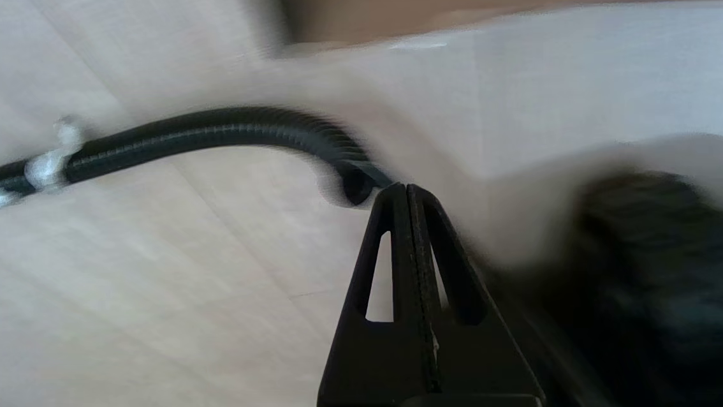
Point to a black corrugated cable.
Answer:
(215, 131)

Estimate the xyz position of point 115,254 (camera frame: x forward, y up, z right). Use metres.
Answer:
(0.356, -0.044, -0.210)

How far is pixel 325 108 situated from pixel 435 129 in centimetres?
8.0

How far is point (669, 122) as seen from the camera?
11.83 inches

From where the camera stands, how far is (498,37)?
258 millimetres

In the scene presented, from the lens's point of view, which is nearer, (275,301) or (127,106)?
(127,106)

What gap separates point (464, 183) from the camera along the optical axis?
330mm

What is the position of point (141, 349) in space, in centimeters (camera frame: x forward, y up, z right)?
(48.0, -16.9, -25.6)

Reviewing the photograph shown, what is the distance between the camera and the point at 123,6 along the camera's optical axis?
218 mm

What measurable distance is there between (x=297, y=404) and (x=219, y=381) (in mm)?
152

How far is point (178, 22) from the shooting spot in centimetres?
22.7

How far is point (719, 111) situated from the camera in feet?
0.967

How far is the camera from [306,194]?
32.8 centimetres

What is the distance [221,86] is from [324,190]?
0.361 ft

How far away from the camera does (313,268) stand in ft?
1.308

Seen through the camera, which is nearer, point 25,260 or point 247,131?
point 247,131

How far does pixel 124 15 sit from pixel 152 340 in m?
0.370
